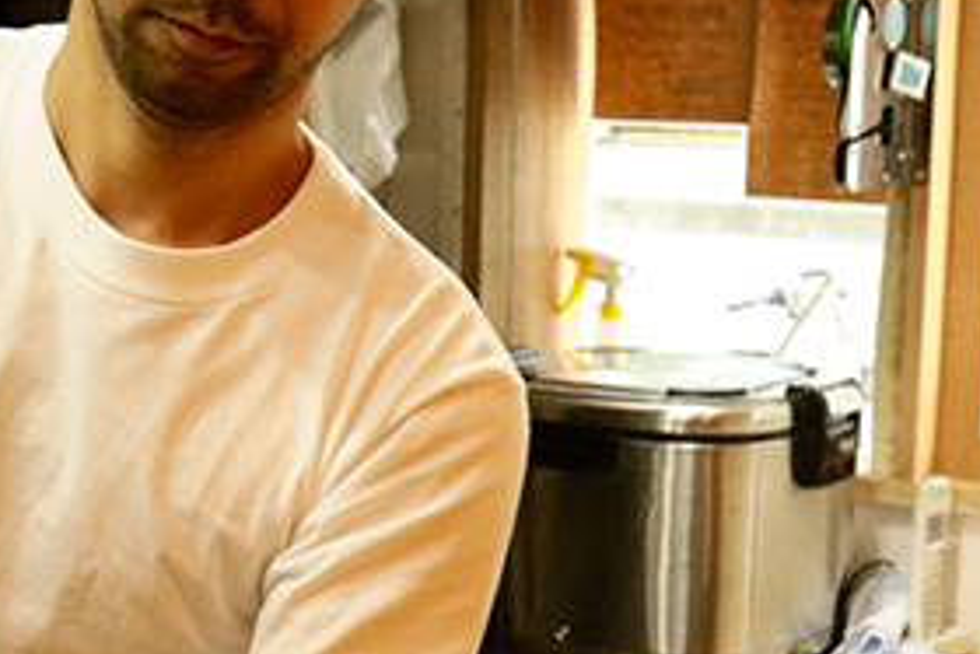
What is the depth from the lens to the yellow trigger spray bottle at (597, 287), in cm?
436.7
